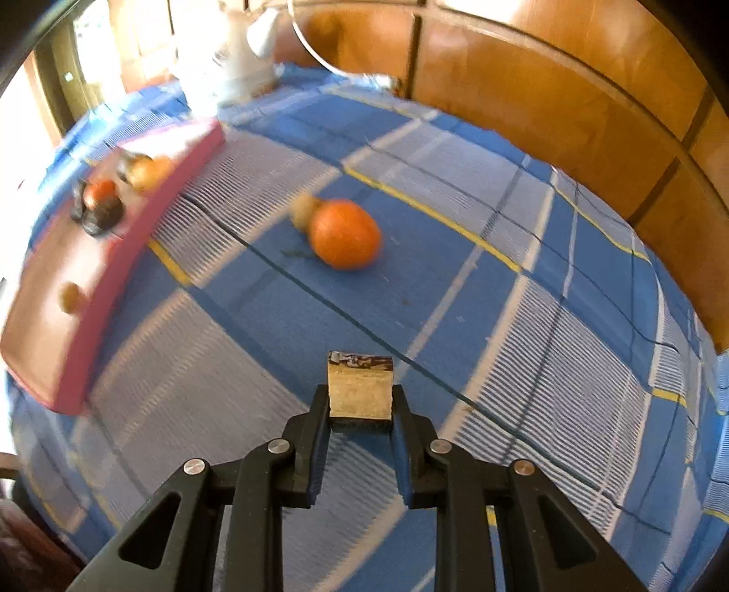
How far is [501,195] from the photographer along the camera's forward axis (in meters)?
0.219

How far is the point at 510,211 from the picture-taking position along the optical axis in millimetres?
210

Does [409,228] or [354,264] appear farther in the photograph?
[409,228]

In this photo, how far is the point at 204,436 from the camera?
0.395ft

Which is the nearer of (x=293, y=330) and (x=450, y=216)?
(x=293, y=330)

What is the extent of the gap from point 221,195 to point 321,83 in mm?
320

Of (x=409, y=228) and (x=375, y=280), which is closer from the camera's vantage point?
(x=375, y=280)

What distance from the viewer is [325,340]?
151 millimetres

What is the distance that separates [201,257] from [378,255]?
0.123 meters

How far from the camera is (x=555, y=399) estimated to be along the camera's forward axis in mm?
140

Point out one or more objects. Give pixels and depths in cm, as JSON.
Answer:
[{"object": "cut fruit chunk", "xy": [360, 387], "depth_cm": 10.0}, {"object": "pink tray", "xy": [133, 252], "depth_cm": 15.5}]

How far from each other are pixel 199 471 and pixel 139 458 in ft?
0.323

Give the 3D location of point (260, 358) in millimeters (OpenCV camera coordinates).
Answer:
(-53, 21, 143)

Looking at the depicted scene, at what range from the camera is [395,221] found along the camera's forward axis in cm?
19.4

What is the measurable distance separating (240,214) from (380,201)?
0.354 ft

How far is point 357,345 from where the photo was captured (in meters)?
0.151

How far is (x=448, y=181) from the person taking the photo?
0.220 m

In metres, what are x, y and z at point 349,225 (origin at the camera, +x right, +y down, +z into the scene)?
(-0.005, -0.051, 0.146)
